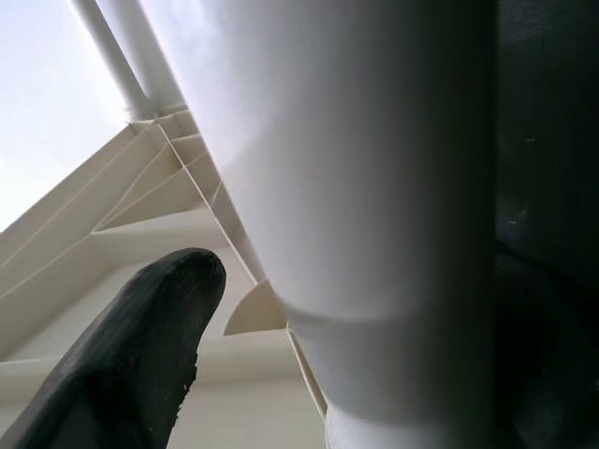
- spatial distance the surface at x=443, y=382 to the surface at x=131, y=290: 58 millimetres.
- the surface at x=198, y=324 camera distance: 81 millimetres.
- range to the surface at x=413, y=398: 66 millimetres.
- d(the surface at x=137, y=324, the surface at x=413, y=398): 49 millimetres.
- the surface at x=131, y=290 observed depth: 70 millimetres.
